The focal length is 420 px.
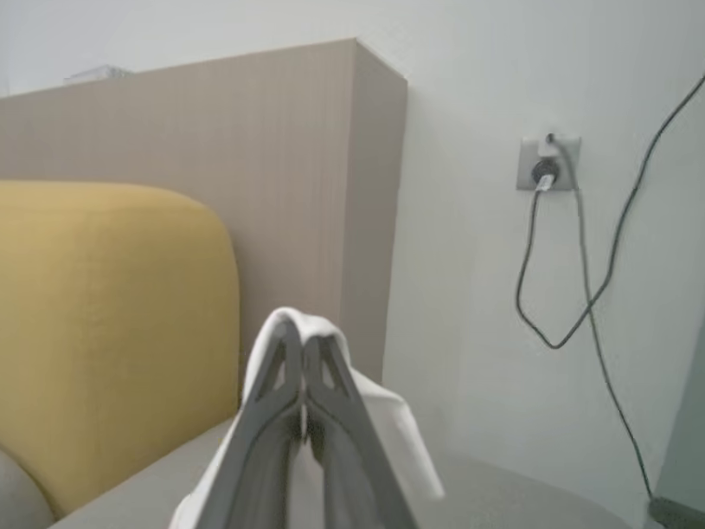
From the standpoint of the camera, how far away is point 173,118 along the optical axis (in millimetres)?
760

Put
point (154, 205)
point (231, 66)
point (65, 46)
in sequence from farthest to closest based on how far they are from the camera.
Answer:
1. point (65, 46)
2. point (231, 66)
3. point (154, 205)

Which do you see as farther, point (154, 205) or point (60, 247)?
point (154, 205)

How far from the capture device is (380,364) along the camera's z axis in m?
0.888

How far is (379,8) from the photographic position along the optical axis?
33.83 inches

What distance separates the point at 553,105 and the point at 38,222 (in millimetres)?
815

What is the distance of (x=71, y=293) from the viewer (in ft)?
1.544

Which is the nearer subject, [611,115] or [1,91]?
[611,115]

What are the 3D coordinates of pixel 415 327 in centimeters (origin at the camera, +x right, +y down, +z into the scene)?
(12.8, 13.1, 88.4)

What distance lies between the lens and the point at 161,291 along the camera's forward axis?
0.542 metres

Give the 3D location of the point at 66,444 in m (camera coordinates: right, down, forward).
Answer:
(-0.365, 0.230, 0.481)

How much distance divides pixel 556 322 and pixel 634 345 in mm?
121

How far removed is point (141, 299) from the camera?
0.513 meters

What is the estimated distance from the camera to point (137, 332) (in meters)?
0.509

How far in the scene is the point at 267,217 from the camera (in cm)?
70.6

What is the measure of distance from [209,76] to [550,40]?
56.8 centimetres

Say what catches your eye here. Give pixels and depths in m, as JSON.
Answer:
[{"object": "beige partition", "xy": [285, 165], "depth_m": 0.683}]

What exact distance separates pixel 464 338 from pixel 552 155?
0.356 metres
